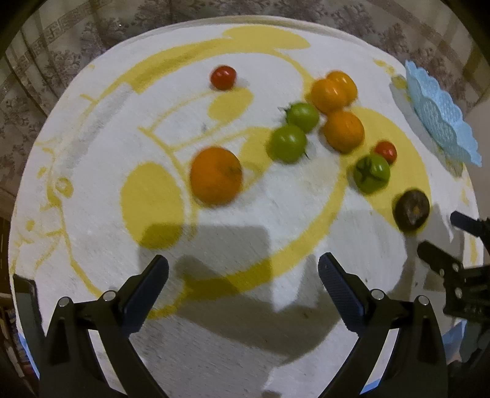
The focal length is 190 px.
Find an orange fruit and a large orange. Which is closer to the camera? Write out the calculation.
Orange fruit: pixel (343, 131), depth ≈ 13.9 cm
Large orange: pixel (216, 175), depth ≈ 11.7 cm
Depths: 11.7 < 13.9
Answer: large orange
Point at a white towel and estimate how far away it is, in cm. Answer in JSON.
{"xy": [101, 129], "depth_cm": 14.7}
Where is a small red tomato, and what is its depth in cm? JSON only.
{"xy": [223, 77], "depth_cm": 15.9}
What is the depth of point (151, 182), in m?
0.135
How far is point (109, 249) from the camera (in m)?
0.116
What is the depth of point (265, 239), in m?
0.129
